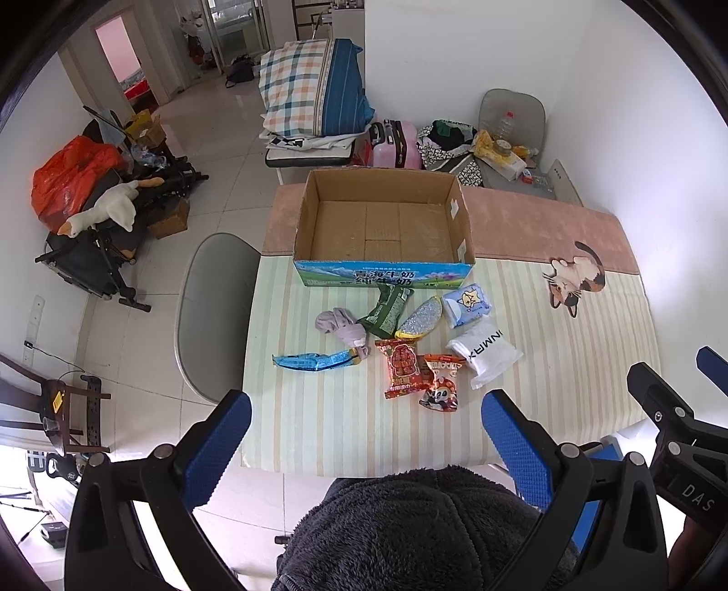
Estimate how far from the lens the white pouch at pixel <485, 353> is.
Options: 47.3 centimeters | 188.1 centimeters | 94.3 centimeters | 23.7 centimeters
47.3 centimeters
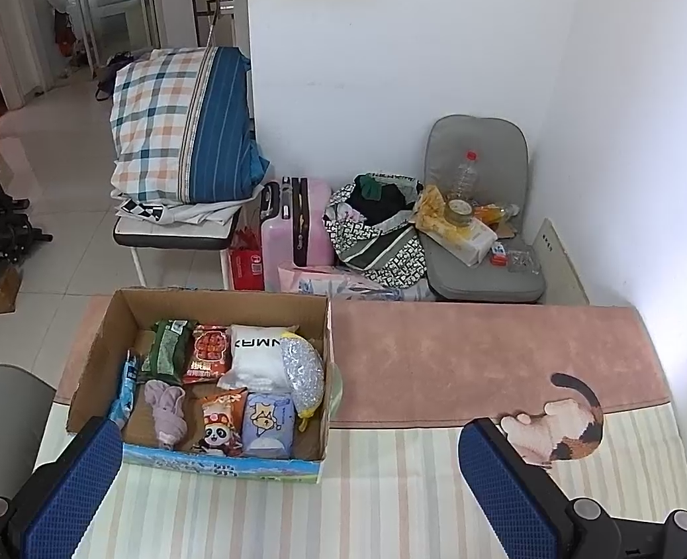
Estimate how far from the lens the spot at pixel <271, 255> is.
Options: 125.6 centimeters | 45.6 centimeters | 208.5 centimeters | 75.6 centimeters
125.6 centimeters
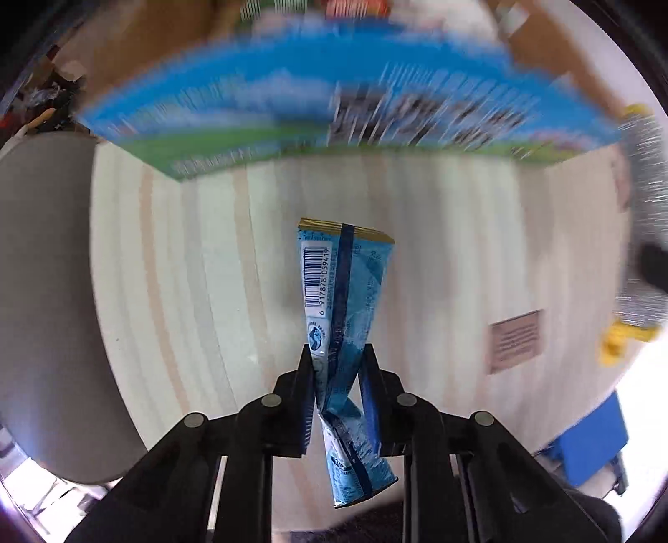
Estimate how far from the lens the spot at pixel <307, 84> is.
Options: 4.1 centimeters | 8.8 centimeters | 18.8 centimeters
8.8 centimeters
